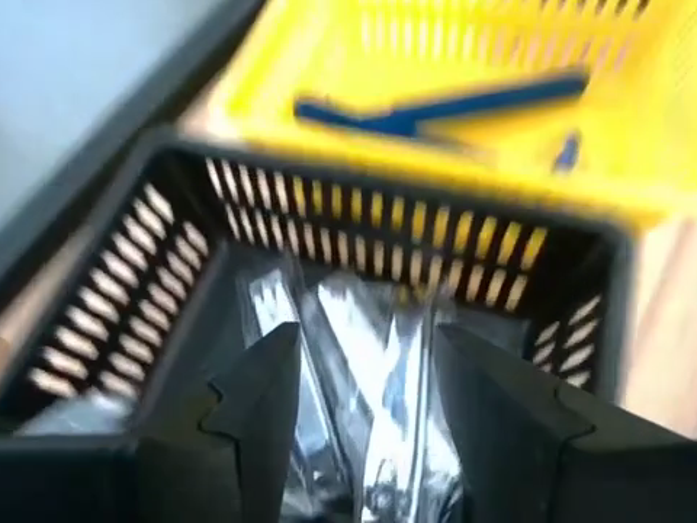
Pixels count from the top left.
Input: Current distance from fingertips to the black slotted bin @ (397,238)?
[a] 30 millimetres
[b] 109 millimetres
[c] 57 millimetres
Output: c
